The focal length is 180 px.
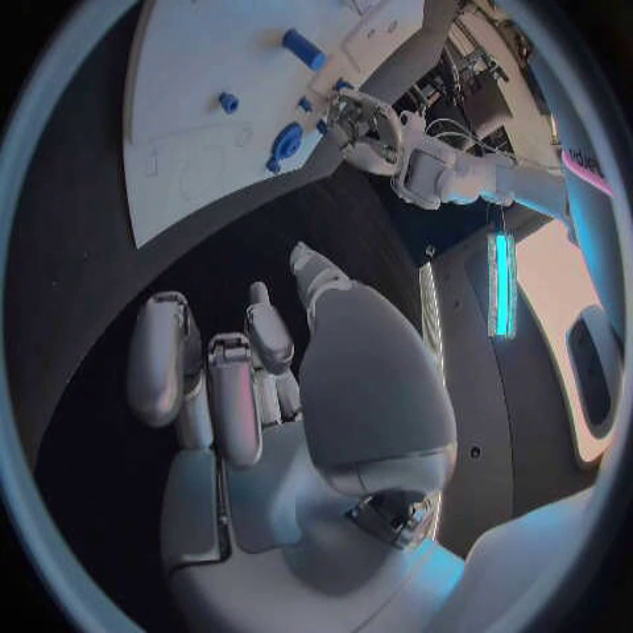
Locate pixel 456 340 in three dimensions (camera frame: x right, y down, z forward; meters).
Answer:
(1.612, 0.217, 1.587)

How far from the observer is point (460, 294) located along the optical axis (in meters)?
1.826

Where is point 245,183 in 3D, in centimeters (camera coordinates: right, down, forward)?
(-11.0, -17.8, 25.6)

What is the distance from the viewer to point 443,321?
1857 mm

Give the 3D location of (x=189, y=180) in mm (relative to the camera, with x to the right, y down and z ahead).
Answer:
(-135, -121, 148)

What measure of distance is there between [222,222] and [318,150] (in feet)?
0.982

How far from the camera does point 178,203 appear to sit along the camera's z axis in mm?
159

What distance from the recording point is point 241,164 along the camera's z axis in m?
0.207

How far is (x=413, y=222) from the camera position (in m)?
2.386

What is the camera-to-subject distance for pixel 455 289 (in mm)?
1938

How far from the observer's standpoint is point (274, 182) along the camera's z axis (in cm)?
36.6

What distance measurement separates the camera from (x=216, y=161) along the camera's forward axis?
163 millimetres

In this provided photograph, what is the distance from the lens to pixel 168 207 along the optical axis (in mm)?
147

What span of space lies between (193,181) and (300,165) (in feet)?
0.988
